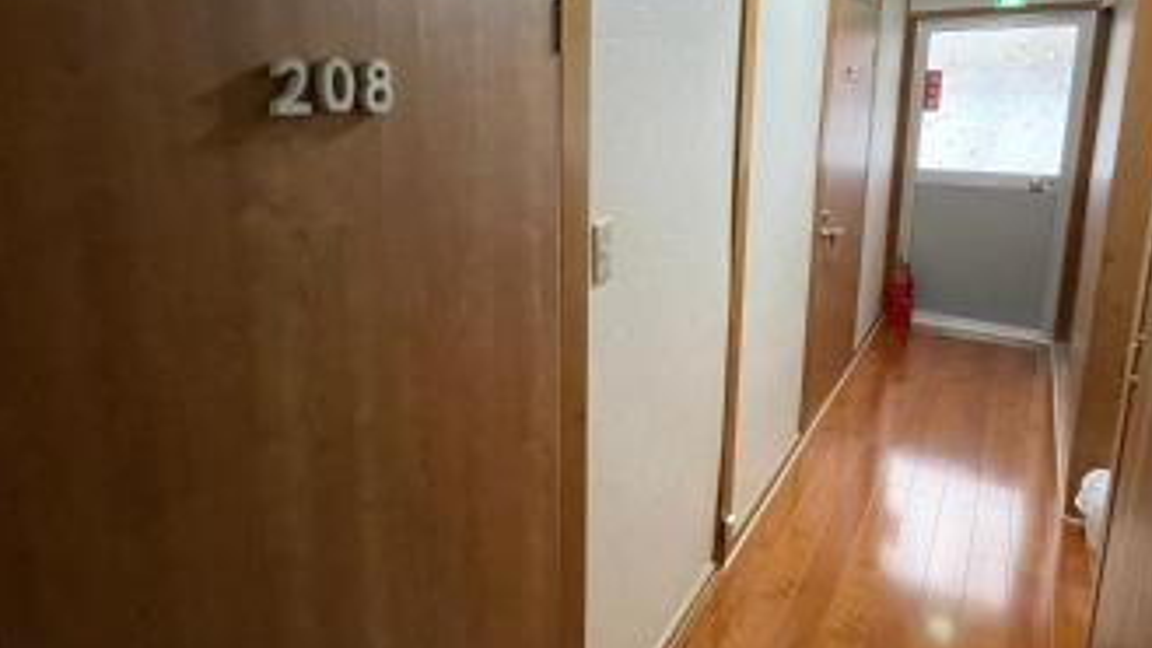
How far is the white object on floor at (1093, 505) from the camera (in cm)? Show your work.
Opposite edges: (1102, 467), (1091, 554)
Real span ≈ 27.1 cm
Span in pixels = √((1102 − 1091)² + (554 − 467)²) = 88 px
Focal length ≈ 710 px
Distance from the camera = focal length × real span ÷ span in pixels = 710 × 27.1 ÷ 88 = 218.6 cm
